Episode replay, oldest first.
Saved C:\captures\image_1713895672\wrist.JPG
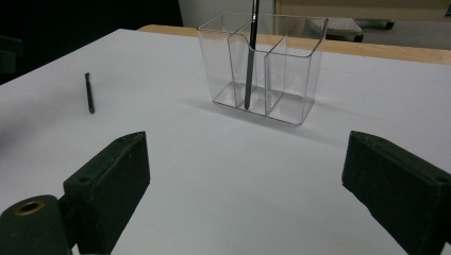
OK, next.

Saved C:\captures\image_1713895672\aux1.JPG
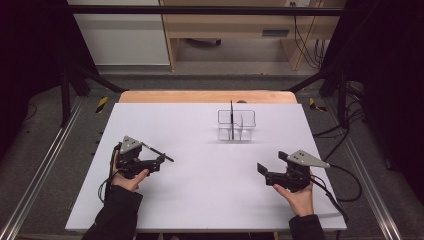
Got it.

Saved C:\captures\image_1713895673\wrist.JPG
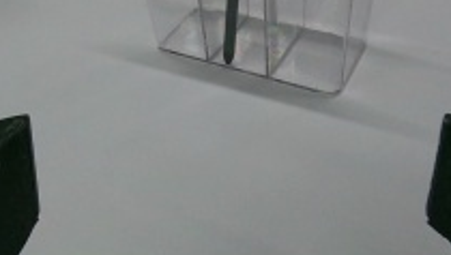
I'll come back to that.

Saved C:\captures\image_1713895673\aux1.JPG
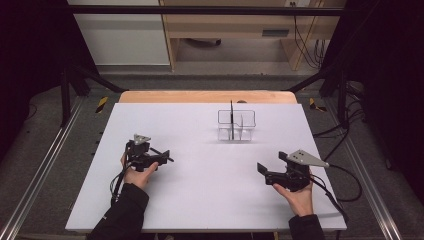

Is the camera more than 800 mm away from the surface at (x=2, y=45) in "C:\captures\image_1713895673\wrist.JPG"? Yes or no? no
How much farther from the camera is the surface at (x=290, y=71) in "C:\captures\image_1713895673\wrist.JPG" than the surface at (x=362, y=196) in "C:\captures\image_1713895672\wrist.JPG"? 181 mm
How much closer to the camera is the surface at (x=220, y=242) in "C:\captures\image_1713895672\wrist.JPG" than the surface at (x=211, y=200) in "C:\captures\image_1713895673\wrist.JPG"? 45 mm
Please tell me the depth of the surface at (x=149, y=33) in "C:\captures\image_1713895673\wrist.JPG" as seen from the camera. 332 mm
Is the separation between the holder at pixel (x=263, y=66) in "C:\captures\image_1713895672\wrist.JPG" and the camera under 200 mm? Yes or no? no
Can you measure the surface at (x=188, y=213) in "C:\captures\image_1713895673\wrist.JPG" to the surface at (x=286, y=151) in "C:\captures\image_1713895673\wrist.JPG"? 61 mm
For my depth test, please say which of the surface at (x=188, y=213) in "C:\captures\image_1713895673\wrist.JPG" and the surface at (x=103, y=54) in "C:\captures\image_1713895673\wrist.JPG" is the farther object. the surface at (x=103, y=54) in "C:\captures\image_1713895673\wrist.JPG"
